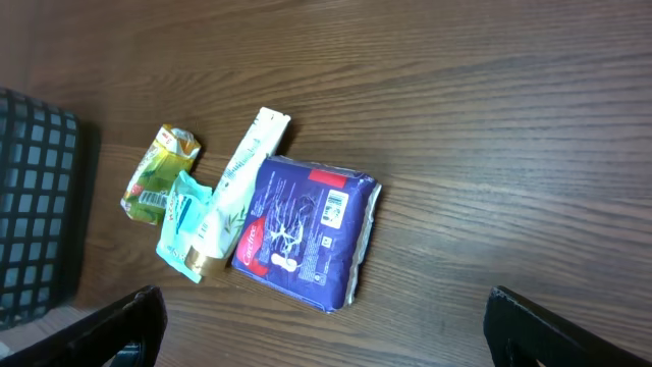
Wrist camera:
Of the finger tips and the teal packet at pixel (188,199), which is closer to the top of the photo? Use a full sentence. The teal packet at pixel (188,199) is closer to the top edge than the finger tips.
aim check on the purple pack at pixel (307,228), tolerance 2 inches No
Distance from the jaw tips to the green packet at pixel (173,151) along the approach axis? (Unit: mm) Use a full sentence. Moving straight along its axis, the tool tip reaches the level of the green packet at pixel (173,151) after 335 millimetres.
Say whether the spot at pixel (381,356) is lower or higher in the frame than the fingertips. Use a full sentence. In the frame, the spot at pixel (381,356) appears lower than the fingertips.
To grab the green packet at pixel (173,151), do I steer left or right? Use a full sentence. For alignment with the green packet at pixel (173,151), the direction of travel is left.
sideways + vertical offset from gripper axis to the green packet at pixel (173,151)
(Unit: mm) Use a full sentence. The in-plane displacement from the gripper axis to the green packet at pixel (173,151) amounts to 197 millimetres to the left and 71 millimetres down.
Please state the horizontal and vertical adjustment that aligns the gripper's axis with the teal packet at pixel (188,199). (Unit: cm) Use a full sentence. The alignment correction needed for the teal packet at pixel (188,199) in the tool frame is 17.5 centimetres to the left and 12.6 centimetres down.
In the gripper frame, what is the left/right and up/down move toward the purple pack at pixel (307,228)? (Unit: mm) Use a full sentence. Aligning the claw with the purple pack at pixel (307,228) in the gripper frame takes 16 millimetres to the left and 96 millimetres down.
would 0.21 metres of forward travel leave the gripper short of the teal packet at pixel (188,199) Yes
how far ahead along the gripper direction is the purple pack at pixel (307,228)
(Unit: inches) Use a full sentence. Projected onto the approach axis, the distance from the fingertips to the purple pack at pixel (307,228) comes to 7.5 inches.
